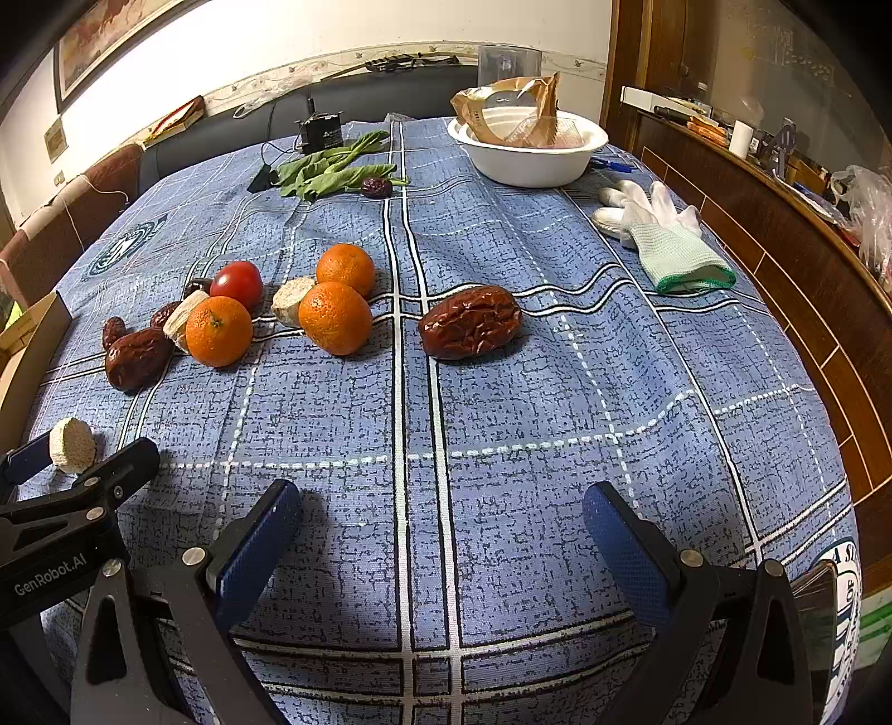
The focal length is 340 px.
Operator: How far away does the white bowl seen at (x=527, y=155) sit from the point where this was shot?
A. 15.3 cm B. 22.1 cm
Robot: B.
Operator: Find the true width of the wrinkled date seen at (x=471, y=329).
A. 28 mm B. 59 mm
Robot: A.
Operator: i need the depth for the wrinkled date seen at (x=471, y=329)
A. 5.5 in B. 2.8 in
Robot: A.
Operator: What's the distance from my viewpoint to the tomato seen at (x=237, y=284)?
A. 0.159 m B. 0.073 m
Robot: A.
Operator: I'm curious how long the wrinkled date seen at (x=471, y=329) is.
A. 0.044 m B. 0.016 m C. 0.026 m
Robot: A.
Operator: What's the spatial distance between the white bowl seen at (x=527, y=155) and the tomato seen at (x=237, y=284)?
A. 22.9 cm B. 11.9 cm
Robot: A.
